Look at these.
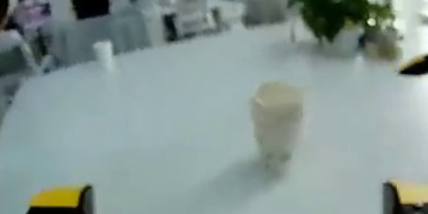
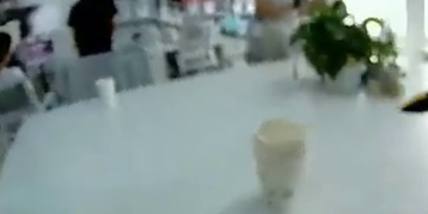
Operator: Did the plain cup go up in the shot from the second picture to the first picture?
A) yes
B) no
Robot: A)
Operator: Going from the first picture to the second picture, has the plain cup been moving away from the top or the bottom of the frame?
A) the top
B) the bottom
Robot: A)
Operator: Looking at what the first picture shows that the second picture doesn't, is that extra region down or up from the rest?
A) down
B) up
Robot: A)
